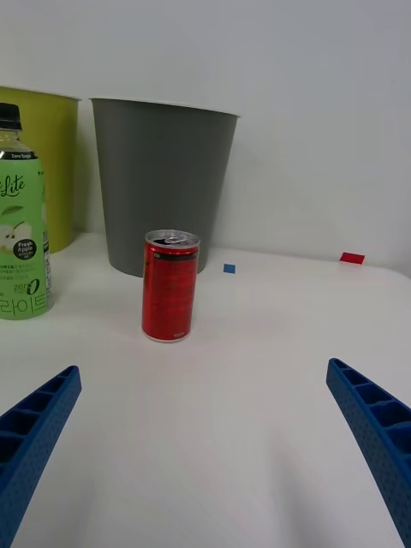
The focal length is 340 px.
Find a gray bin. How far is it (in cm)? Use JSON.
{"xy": [162, 189], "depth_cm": 42.3}
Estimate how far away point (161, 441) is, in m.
0.236
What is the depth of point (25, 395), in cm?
26.0
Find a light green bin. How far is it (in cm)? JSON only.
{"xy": [50, 163], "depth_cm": 47.4}
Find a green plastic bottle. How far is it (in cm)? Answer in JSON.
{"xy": [20, 229], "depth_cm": 31.6}
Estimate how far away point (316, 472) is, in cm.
22.7
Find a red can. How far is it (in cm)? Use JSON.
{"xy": [169, 284], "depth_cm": 31.3}
